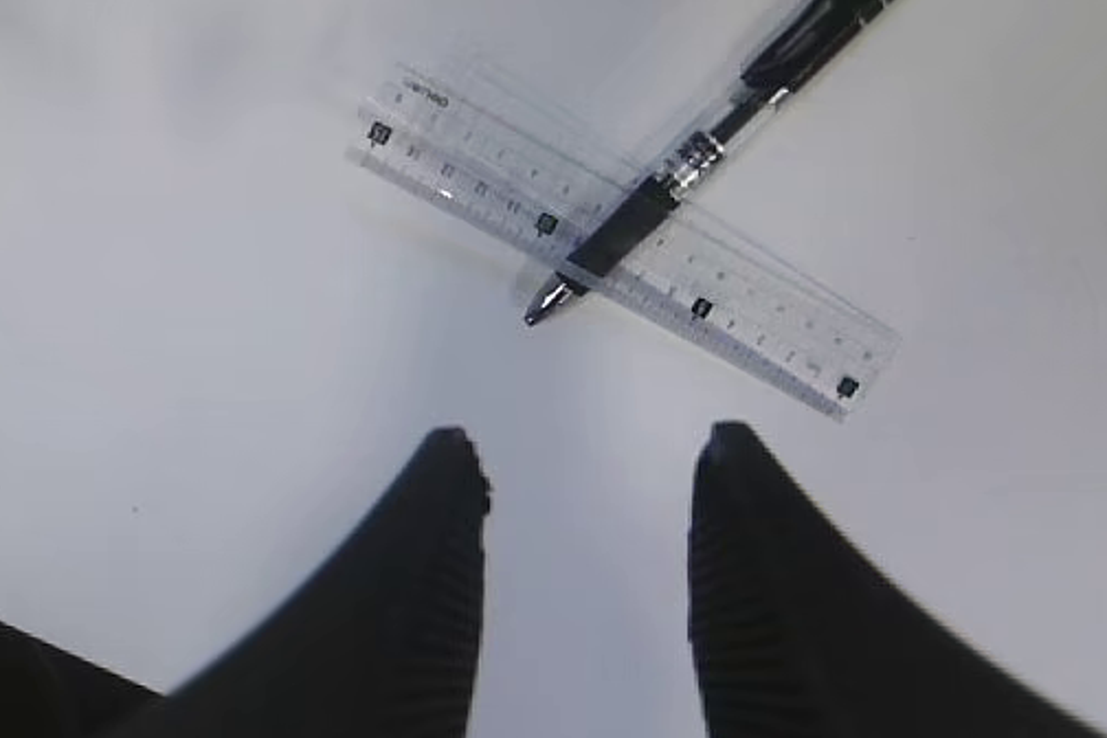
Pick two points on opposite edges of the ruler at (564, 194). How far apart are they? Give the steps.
Real span ≈ 16.2 cm
Edge pixels: (376, 93), (884, 367)
Span in pixels = √((884 − 376)² + (367 − 93)²) = 577 px
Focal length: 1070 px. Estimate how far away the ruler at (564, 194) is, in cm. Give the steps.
Depth = focal length × real span ÷ span in pixels = 1070 × 16.2 ÷ 577 = 30.0 cm
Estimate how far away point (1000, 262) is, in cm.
30.3
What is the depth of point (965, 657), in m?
0.07
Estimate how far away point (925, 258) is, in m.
0.30
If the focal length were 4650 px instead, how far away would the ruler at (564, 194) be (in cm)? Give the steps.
Depth = focal length × real span ÷ span in pixels = 4650 × 16.2 ÷ 577 = 130.6 cm
